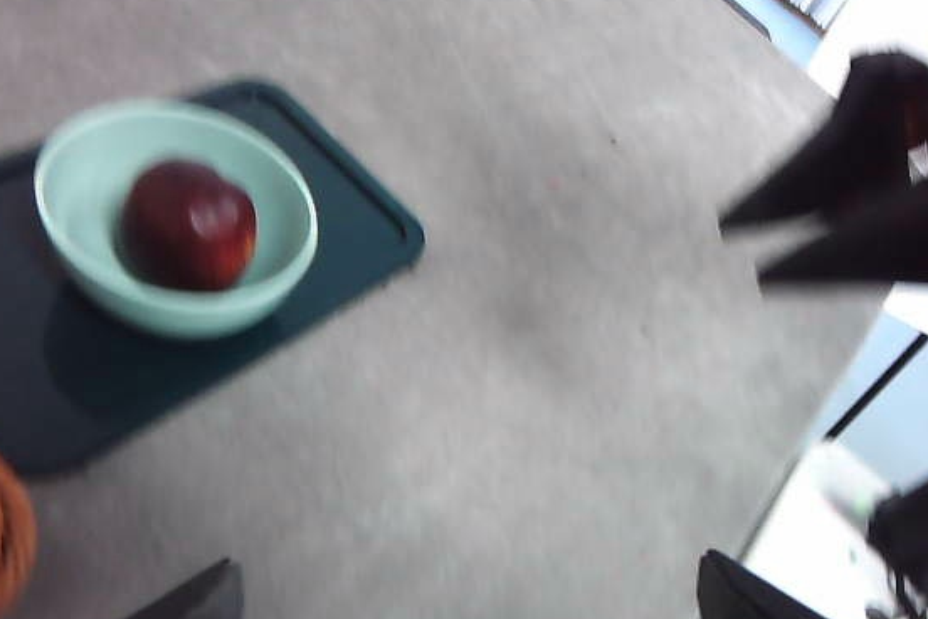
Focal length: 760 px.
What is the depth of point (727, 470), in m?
0.478
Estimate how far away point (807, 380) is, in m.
0.558
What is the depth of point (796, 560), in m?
0.460
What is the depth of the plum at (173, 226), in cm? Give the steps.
True span ≈ 6.1 cm
Endpoints: (121, 226), (256, 226)
Apparent span = 256 - 121 = 135 px
Depth = focal length × true span / apparent span = 760 × 6.1 / 135 = 34.3 cm
